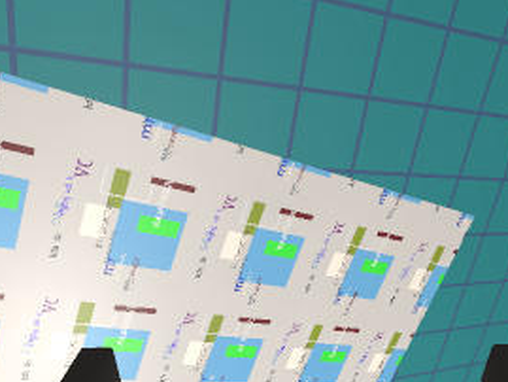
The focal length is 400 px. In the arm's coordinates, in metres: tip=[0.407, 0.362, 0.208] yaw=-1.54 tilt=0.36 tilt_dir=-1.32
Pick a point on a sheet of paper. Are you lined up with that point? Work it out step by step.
Sheet of paper: at (150, 269)
Spot straight below the gripper: (208, 213)
Offset right in the picture ≈ -0.032 m
Offset up in the picture ≈ -0.026 m
Picture right, in the arm's axes = (cos(yaw), sin(yaw)) = (cos(-1.54), sin(-1.54)) = (0.031, -1.000)
Picture up, in the arm's axes = (-sin(yaw), cos(yaw)) = (1.000, 0.031)
Move = offset right × picture right + offset up × picture up = -0.032 × (0.031, -1.000) + (-0.026) × (1.000, 0.031) = (-0.027, 0.031) m
New position = tip + move = (0.407, 0.362) + (-0.027, 0.031) = (0.380, 0.393) m
Length of the move = √((-0.027)² + 0.031²) = 0.041 m
Lined up (within 0.02 m)? 0.041 ≥ 0.02, so no
